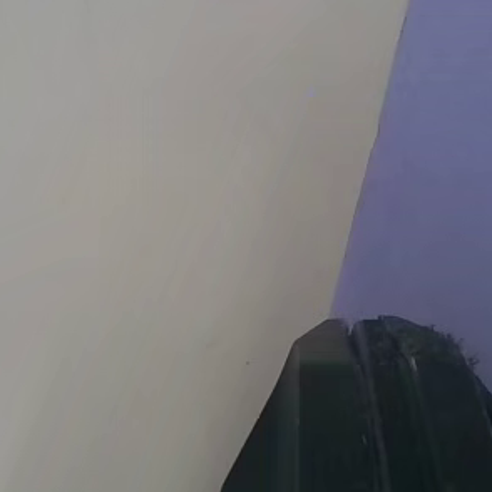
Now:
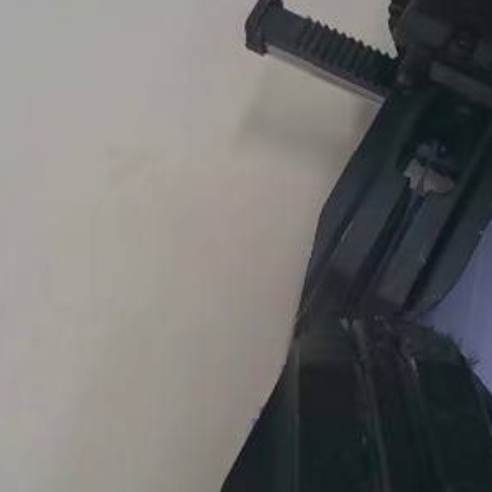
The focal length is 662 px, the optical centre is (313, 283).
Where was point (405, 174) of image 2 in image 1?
moved
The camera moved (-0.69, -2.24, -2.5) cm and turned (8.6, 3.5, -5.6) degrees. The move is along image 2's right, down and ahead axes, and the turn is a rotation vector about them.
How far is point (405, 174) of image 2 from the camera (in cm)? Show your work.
Match in image 1: it moved, so can't triangulate
Depth: about 13.8 cm
